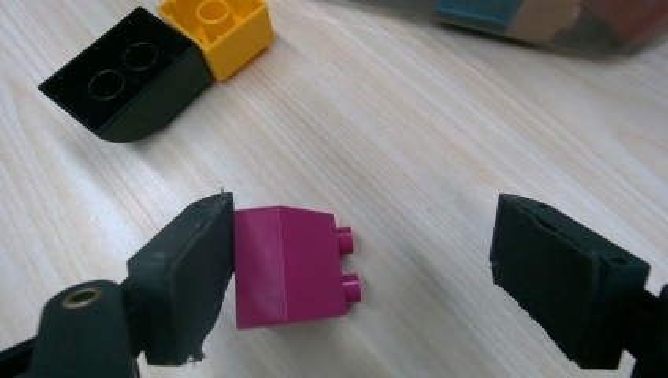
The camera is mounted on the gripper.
Guess how far the magenta brick located at 287,262 is from the lens. [centimeters]
9.8 centimeters
Given the black brick located at 126,74 and the spot at 219,219, return the one closer to the camera.
The spot at 219,219
Distance to the spot at 128,85 exceeds distance to the spot at 155,303 by how much (centimeters)?
6.2 centimeters
What's the distance to the orange brick located at 215,24 from the camera position (centimeters)?
13.3 centimeters
Would the spot at 51,213 be more than 20 centimeters from the camera in this shot? Answer yes or no.
No
Can you tell how far the spot at 561,95 is from the camera (centimeters)?
14.8 centimeters
